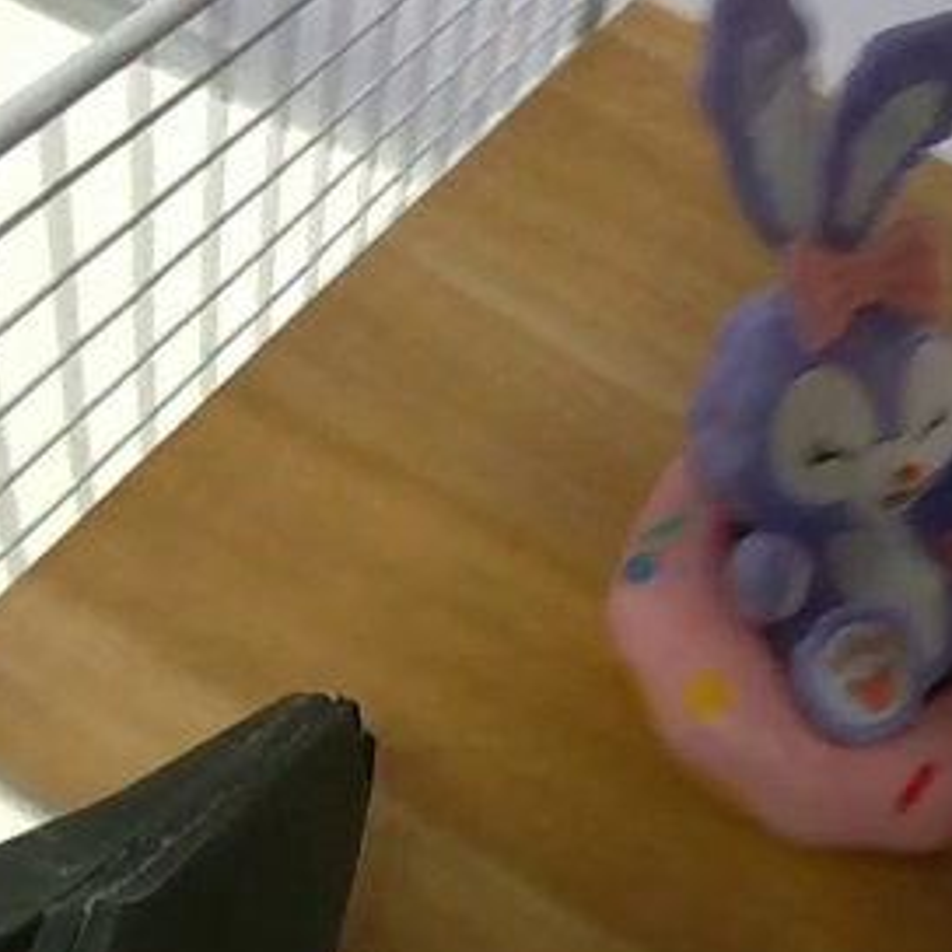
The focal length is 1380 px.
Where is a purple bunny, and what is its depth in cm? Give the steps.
Pixel: (834, 456)
Opposite edges: (832, 102), (894, 729)
Size in pixels = √((894 - 832)² + (729 - 102)²) = 630 px
True size ≈ 7.1 cm
Depth = focal length × true size / size in pixels = 1380 × 7.1 / 630 = 15.6 cm
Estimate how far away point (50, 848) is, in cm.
9.8
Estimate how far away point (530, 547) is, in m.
0.189
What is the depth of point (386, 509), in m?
0.186
